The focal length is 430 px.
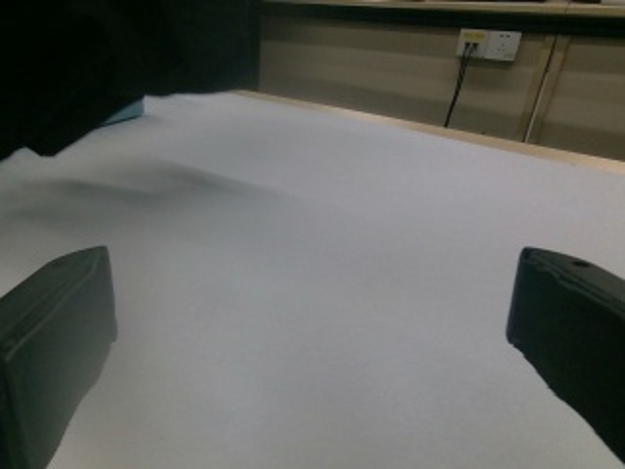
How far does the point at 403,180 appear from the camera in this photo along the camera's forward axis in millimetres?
357

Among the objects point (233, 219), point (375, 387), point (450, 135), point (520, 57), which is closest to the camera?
point (375, 387)

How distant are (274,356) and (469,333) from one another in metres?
0.095

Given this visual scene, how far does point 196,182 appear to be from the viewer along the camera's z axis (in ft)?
1.106

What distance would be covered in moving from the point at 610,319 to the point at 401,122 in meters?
0.510

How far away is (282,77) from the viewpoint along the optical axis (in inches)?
67.46

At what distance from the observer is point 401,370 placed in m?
0.188

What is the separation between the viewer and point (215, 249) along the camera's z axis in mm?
258

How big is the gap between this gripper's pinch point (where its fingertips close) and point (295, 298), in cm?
11.5

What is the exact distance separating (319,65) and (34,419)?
169.4 cm

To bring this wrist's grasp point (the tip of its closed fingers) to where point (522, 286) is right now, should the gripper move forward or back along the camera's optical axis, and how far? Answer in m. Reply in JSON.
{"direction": "back", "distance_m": 0.022}

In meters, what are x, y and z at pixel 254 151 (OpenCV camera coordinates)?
(-0.055, -0.079, 0.401)

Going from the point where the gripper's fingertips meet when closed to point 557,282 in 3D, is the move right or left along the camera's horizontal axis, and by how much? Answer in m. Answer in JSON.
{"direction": "right", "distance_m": 0.047}

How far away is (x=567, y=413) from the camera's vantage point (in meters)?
0.177

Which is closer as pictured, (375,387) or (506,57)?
(375,387)

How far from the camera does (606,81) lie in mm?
1234

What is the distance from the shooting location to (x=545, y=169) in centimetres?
39.2

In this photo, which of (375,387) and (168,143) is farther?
(168,143)

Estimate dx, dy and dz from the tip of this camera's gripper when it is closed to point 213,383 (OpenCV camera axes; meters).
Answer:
(-0.039, 0.056, 0.062)

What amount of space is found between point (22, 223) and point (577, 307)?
309mm

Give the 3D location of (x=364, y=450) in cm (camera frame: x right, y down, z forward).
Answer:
(1.8, 7.8, 15.6)

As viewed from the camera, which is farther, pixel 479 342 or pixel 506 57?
pixel 506 57

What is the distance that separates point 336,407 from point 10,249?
217mm

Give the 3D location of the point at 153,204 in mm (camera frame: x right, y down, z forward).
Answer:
(-117, -22, 302)

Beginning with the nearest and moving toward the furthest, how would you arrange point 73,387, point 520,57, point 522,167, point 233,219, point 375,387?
point 73,387 → point 375,387 → point 233,219 → point 522,167 → point 520,57

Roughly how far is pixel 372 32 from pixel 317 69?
0.819 feet

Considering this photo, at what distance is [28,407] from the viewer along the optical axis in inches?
2.27
